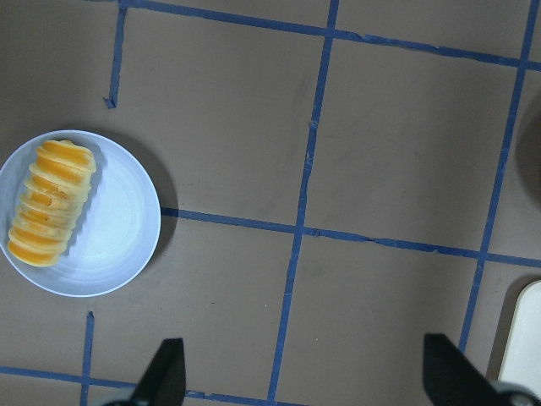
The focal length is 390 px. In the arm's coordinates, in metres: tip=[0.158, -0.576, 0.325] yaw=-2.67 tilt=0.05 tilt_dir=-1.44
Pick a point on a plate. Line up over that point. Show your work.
Plate: at (112, 245)
Spot straight below the gripper: (278, 230)
Gap right in the image: about -0.210 m
Gap up in the image: about -0.014 m
Image right, in the arm's axes = (cos(yaw), sin(yaw)) = (cos(-2.67), sin(-2.67)) = (-0.891, -0.454)
Image up, in the arm's axes = (-sin(yaw), cos(yaw)) = (0.454, -0.891)
Move = gap right * image right + gap up * image up = -0.210 * (-0.891, -0.454) + (-0.014) * (0.454, -0.891) = (0.181, 0.108) m
New position = tip + move = (0.158, -0.576) + (0.181, 0.108) = (0.339, -0.468) m
Distance to move = sqrt(0.181^2 + 0.108^2) = 0.211 m
Lined up already (within 0.02 m)? 0.211 >= 0.02, so no
